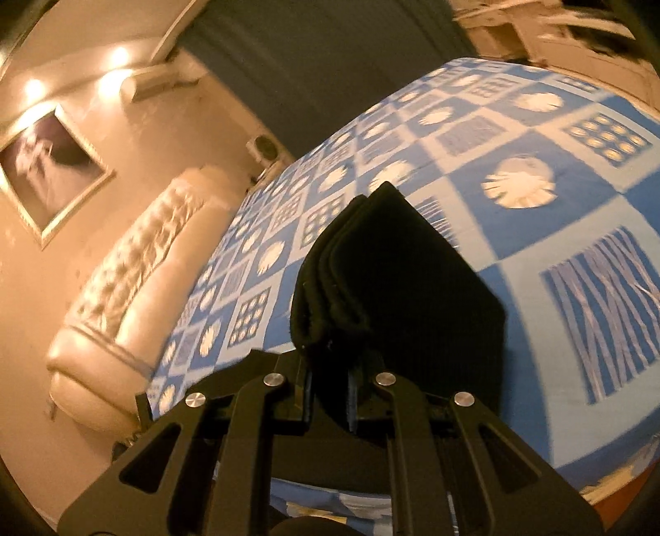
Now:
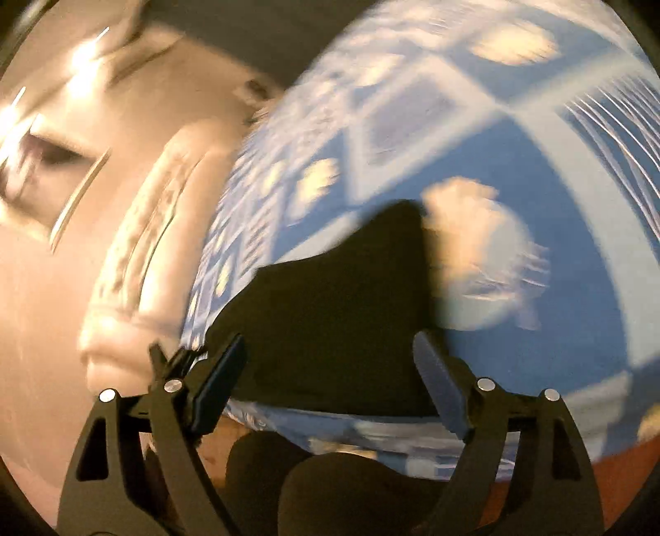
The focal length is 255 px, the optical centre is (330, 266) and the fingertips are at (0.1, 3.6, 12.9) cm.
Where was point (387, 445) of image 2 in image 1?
[361, 513]
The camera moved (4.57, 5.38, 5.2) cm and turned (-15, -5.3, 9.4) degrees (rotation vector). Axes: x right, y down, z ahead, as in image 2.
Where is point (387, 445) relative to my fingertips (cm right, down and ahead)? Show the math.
Same point in image 1: (361, 513)
Lens distortion: too large to triangulate
Depth ≈ 20.0 cm
Right of the camera ≈ 5.5 cm
Down from the camera ≈ 17.7 cm
From the fingertips = (right, down, depth) - fingertips = (5.5, 17.7, 20.0) - (0.1, 3.6, 12.9) = (5.4, 14.1, 7.1) cm
Between the fingers? no
